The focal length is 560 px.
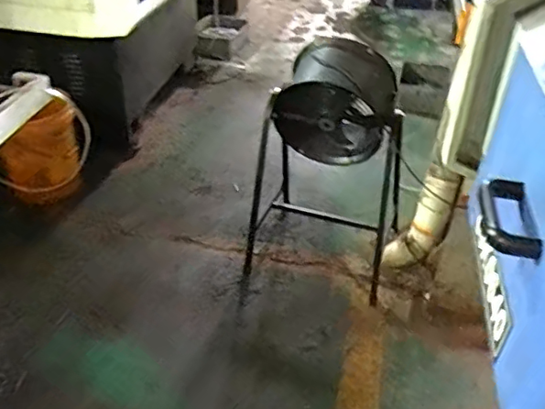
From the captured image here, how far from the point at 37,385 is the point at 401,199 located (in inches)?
56.86

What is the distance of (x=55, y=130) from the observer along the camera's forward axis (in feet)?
7.604

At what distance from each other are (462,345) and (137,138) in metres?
1.820

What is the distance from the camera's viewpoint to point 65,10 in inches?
86.38

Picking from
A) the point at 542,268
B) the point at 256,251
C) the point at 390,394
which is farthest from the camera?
the point at 256,251

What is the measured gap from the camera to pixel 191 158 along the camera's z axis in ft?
8.900

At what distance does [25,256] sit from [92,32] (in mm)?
899

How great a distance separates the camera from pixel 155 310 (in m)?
1.944

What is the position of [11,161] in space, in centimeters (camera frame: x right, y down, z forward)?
(-110.1, -18.0, 237.4)

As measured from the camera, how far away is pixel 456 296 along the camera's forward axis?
74.13 inches

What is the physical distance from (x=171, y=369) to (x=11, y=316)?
571 mm

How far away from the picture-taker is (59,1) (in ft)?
7.013

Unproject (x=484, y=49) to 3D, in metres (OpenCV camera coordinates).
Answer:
(0.415, -0.304, 1.084)

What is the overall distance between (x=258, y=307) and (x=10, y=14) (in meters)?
1.506

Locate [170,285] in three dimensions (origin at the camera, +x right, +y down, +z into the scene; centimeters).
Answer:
(-37.4, 29.8, 205.9)

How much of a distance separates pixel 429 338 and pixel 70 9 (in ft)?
6.003

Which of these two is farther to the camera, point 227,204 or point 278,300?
point 227,204

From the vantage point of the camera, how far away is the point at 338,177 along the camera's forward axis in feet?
8.119

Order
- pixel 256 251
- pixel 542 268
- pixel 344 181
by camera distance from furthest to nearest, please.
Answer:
pixel 344 181
pixel 256 251
pixel 542 268

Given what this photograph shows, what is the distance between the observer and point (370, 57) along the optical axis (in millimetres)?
1705

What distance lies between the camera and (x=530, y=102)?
29.59 inches

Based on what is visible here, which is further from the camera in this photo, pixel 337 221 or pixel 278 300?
pixel 337 221
